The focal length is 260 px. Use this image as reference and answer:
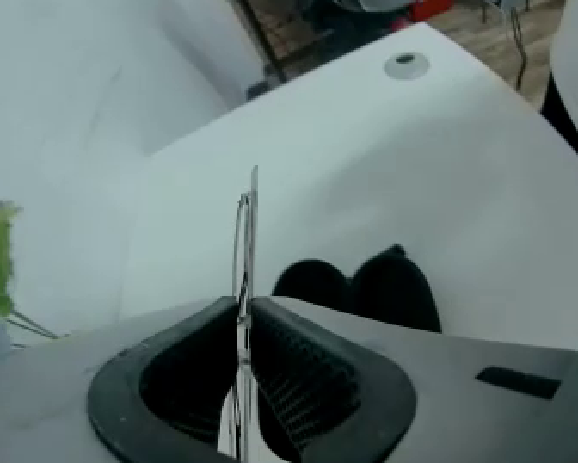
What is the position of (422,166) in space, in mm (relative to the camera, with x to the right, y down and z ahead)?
(136, -60, 251)

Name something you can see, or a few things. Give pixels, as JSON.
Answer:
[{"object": "glasses", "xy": [243, 222]}]

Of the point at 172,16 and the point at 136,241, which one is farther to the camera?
the point at 172,16

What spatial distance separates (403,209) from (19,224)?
0.41 meters

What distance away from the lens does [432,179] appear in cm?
24.3

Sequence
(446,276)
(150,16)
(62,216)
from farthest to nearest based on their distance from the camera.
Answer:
(150,16), (62,216), (446,276)

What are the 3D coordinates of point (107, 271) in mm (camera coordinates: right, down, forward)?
(-251, 68, 317)

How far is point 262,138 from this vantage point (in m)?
0.34

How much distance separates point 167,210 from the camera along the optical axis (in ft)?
1.18

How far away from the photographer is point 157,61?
0.54m

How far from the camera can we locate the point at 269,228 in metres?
0.29

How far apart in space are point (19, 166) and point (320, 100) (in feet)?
1.35

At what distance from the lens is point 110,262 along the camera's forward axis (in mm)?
326

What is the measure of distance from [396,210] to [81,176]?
0.42m

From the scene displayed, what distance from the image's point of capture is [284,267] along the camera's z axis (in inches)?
10.48

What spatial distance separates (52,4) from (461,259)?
77.1 centimetres

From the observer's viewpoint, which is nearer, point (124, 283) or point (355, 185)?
point (355, 185)

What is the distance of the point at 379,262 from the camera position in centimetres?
21.2
